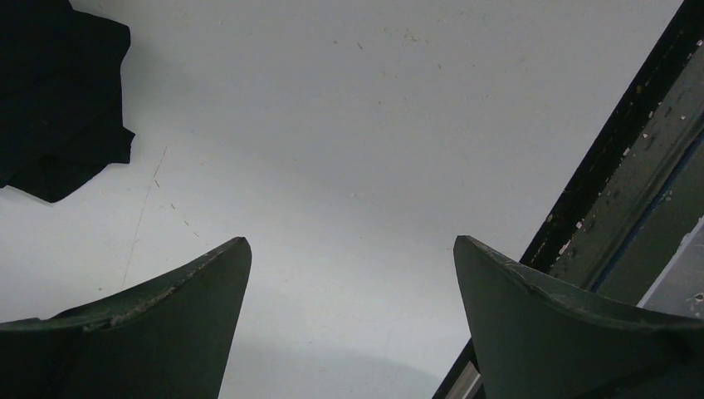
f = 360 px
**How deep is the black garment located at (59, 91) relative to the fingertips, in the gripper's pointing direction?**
0.102 m.

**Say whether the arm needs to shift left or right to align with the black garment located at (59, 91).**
Left.

